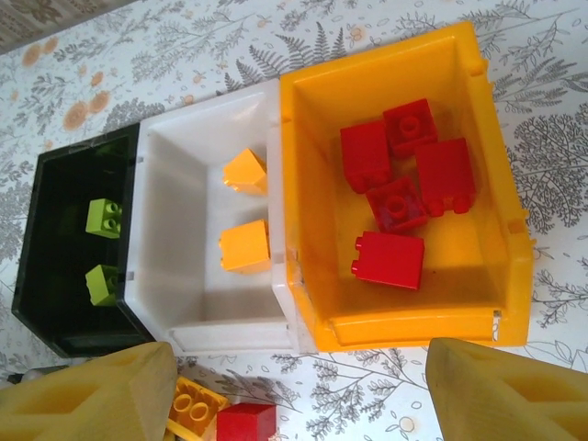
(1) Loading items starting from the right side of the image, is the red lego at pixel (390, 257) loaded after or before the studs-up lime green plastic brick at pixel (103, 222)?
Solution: before
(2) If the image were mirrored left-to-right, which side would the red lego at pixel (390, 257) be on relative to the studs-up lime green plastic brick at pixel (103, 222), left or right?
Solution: left
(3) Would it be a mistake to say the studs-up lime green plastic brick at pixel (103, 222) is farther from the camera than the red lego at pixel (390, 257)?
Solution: no
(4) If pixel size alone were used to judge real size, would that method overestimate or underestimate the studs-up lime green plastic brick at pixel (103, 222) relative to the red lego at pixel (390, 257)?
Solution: underestimate
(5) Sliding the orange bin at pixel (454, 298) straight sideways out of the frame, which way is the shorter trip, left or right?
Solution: right
